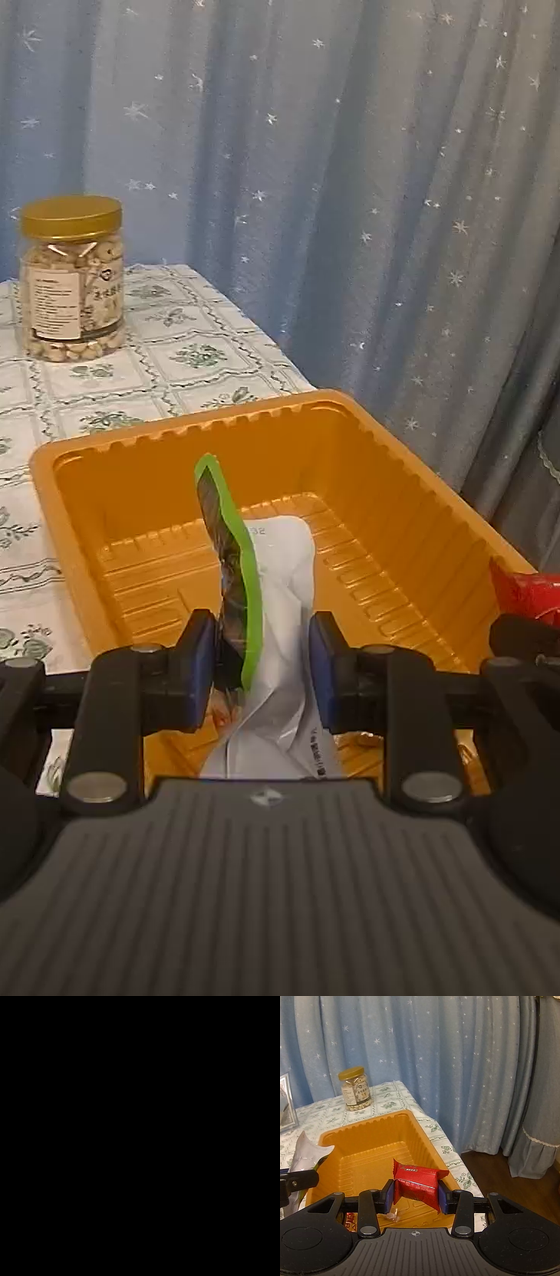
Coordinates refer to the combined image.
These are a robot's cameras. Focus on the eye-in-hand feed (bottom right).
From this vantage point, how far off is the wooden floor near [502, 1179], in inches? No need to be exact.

45 inches.

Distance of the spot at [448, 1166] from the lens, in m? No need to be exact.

0.30 meters.

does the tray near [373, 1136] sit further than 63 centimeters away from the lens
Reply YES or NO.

NO.

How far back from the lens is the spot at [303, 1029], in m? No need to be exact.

0.45 meters.

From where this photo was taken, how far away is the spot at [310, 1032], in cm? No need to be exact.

48 centimeters.

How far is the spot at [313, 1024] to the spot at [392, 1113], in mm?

616 millimeters.

